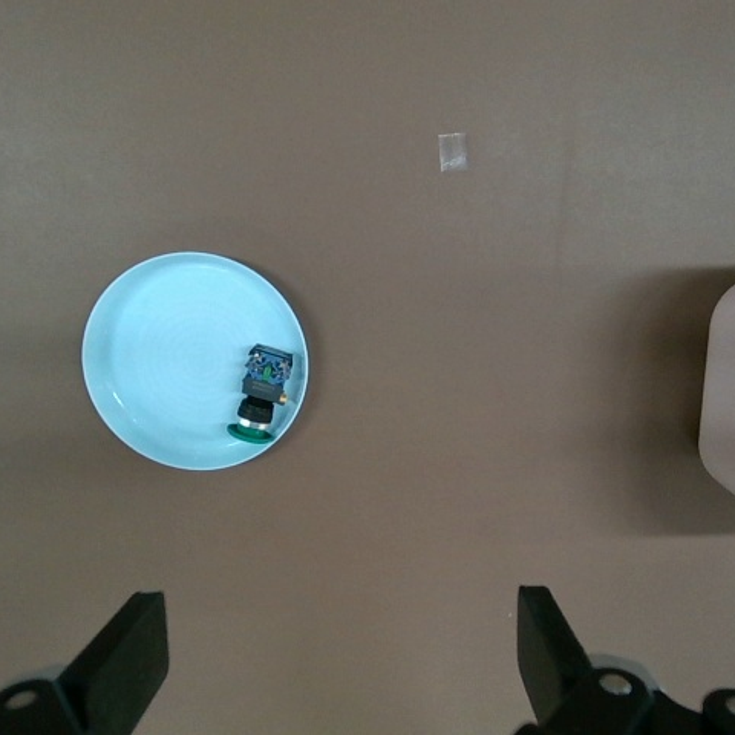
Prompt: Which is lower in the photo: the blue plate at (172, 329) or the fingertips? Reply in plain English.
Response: In the photo, the fingertips appear lower than the blue plate at (172, 329).

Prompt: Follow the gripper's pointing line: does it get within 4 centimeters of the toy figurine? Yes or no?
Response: No.

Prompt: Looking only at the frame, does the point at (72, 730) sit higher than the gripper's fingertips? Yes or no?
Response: No.

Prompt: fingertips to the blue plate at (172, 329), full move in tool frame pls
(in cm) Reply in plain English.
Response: 16.9 centimeters left, 7.0 centimeters up and 34.4 centimeters forward in the hand's frame.

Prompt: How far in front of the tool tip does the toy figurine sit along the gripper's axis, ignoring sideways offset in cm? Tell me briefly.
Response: Roughly 32.6 centimeters.

